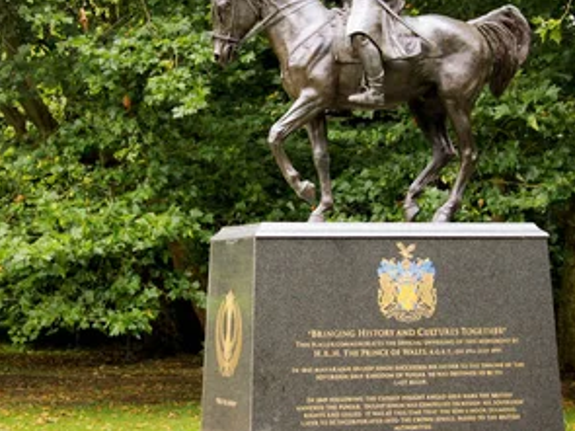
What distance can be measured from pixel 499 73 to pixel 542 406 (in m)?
2.97

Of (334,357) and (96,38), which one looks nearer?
(334,357)

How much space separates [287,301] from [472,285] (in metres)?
1.55

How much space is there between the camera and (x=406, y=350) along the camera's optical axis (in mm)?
9131

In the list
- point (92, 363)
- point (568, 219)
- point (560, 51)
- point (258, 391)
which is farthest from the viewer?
point (92, 363)

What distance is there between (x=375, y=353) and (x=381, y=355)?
0.05 metres

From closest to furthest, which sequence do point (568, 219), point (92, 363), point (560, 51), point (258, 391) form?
point (258, 391) → point (560, 51) → point (568, 219) → point (92, 363)

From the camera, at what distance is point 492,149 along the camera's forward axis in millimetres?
16143

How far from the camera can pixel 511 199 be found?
15.2 metres

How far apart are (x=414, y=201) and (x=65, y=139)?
8.11 meters

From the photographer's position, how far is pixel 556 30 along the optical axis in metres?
13.0

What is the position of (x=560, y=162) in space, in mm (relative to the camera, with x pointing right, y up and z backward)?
(3504, 677, -15401)

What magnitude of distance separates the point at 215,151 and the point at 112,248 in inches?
82.5

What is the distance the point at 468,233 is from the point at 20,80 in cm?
1060

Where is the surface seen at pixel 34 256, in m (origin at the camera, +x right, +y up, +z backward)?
(-3.31, -0.53, -15.67)

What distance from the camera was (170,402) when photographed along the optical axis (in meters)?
19.6

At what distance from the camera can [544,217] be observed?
1802 cm

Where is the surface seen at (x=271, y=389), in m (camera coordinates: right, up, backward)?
(-0.11, -1.26, -8.74)

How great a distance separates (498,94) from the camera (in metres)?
10.7

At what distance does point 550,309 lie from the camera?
9610mm

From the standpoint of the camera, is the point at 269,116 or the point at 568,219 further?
the point at 568,219

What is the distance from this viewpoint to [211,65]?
16630mm
